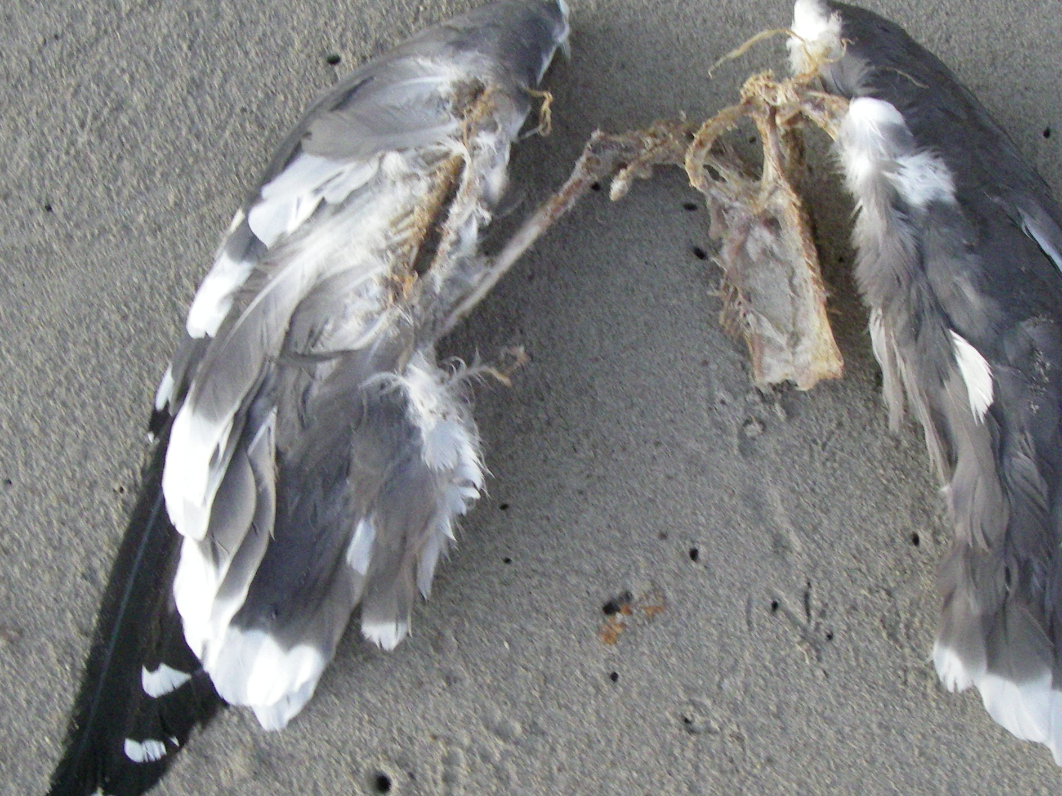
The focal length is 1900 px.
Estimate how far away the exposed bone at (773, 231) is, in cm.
84.5
